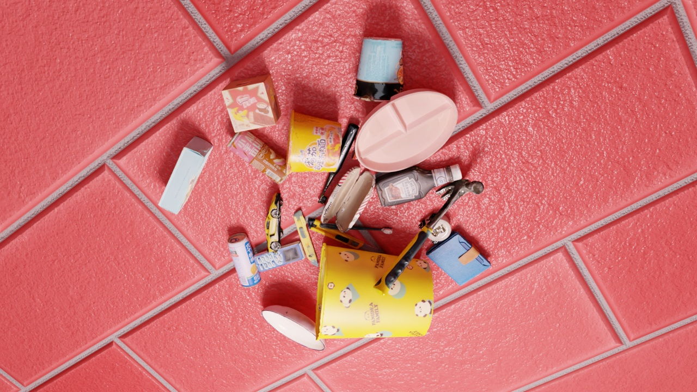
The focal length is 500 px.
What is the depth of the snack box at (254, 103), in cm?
106.8
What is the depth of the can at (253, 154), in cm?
113.2
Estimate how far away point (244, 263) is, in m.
1.238
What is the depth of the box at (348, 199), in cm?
116.2
